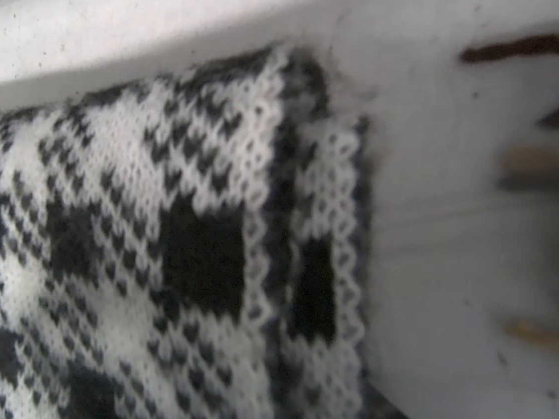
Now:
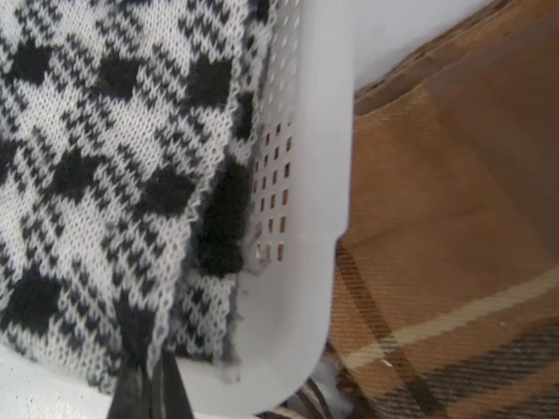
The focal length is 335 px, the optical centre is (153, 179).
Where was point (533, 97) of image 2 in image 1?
out of view
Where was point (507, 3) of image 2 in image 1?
out of view
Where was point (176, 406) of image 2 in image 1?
on the gripper
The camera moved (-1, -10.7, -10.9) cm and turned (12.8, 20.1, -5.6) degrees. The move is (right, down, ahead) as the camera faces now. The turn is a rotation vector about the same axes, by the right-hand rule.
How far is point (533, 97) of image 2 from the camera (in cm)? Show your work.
Same point in image 1: out of view, so can't triangulate
Estimated depth ≈ 17.2 cm
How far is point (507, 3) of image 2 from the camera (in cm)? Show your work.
Same point in image 1: out of view, so can't triangulate
Estimated depth ≈ 19.7 cm
